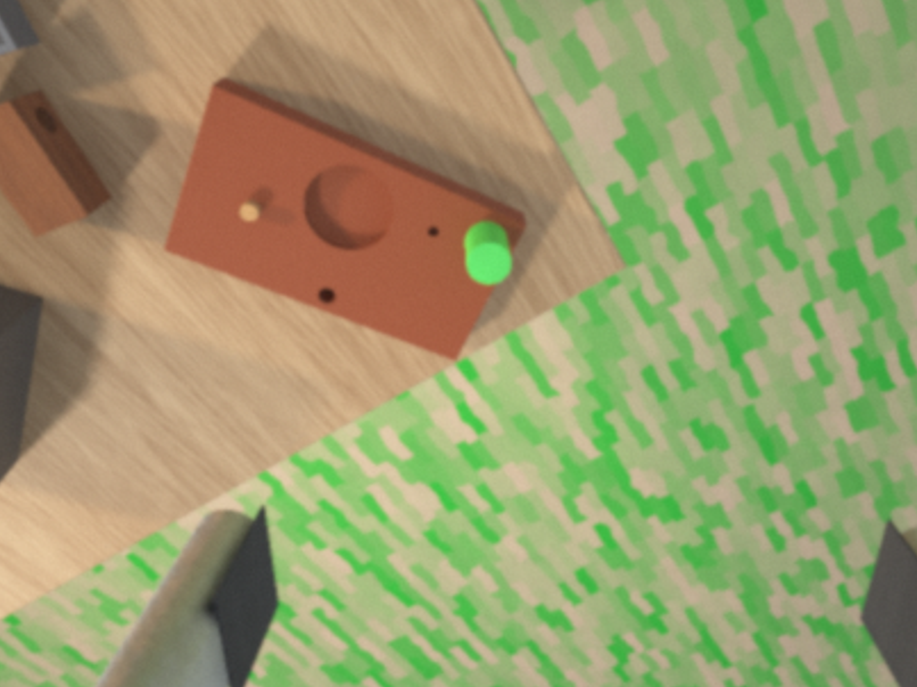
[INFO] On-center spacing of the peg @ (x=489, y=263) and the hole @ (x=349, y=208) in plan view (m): 0.077
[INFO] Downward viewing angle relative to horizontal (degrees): 61
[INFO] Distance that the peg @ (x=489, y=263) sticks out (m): 0.033
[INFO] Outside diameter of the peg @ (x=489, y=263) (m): 0.023
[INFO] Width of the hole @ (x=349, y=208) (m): 0.049
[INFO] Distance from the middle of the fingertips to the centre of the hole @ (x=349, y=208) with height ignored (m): 0.084
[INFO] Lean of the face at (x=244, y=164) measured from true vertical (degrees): 90
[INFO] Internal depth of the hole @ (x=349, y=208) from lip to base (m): 0.007
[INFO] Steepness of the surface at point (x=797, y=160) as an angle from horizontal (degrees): 0
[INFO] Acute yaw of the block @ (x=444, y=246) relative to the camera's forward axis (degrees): 64
